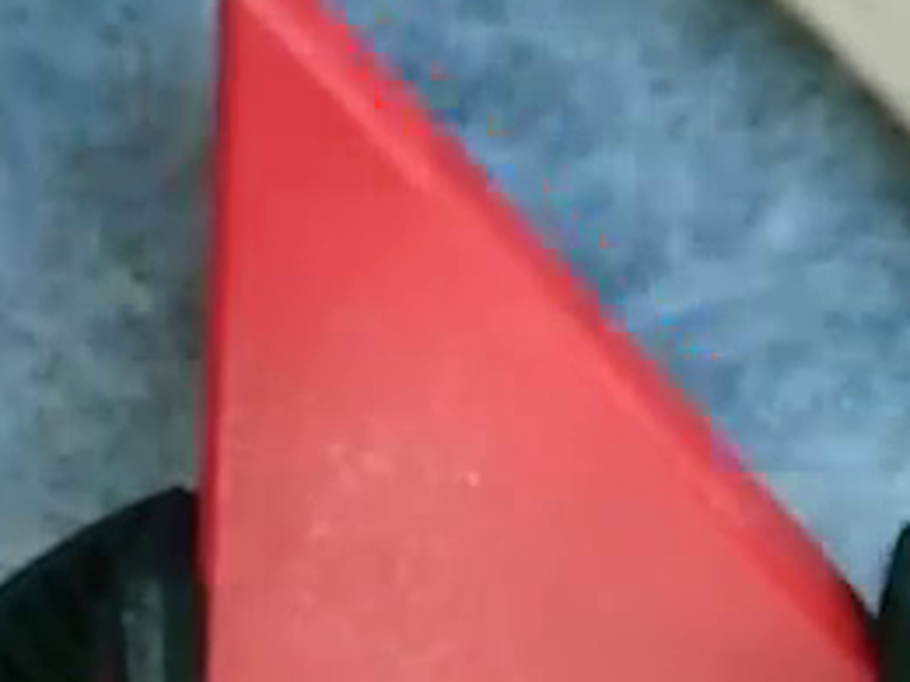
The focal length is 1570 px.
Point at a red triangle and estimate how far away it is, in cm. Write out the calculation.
Position in the image: (509, 599)
Edge pixels: (203, 478), (767, 498)
Size in pixels = √((767 − 203)² + (498 − 478)²) = 564 px
Actual size ≈ 3.8 cm
Distance = focal length × actual size / size in pixels = 1570 × 3.8 / 564 = 10.6 cm
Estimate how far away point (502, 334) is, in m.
0.097
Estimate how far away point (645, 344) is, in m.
0.119
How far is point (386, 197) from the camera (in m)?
0.092
